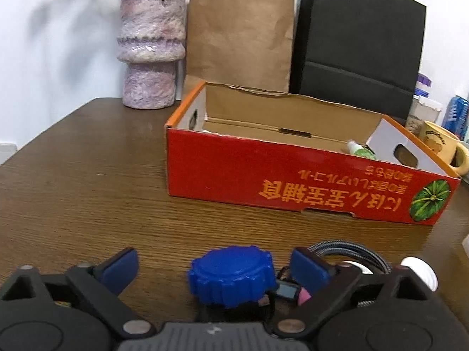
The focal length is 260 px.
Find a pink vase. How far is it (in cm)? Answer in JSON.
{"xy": [151, 48], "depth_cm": 40.7}
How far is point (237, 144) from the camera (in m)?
0.215
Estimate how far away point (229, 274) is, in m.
0.140
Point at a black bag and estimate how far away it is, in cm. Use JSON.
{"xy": [358, 45], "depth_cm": 38.5}
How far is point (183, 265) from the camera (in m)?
0.188
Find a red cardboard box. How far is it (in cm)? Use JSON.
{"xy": [287, 175], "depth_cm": 22.8}
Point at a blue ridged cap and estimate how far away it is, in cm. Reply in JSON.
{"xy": [232, 276], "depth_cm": 13.9}
